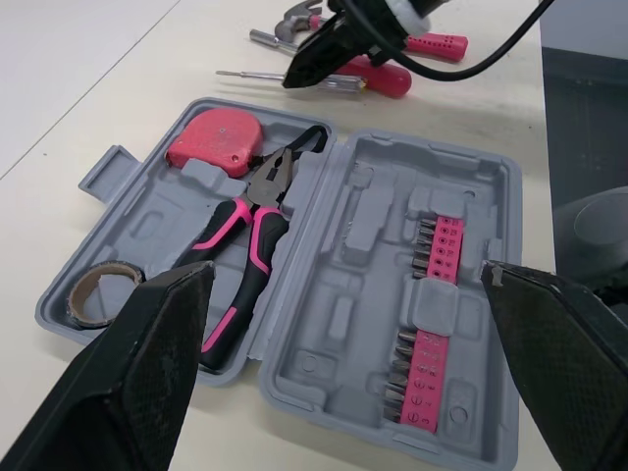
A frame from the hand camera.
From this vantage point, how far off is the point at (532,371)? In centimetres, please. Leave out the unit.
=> 7.9
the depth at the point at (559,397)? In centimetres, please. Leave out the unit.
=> 7.0
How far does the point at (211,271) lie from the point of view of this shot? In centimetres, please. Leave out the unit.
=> 10.0
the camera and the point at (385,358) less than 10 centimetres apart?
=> No
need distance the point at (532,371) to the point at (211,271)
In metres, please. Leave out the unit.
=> 0.077
